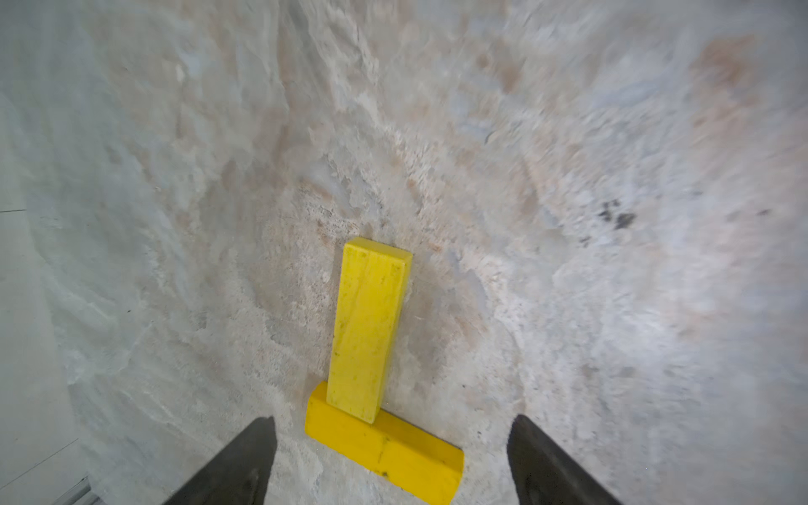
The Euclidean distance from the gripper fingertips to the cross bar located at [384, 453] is 6.3 cm.
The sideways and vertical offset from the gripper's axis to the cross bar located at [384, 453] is 0.4 cm to the left and 5.7 cm down.
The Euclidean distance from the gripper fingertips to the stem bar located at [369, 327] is 3.9 cm.
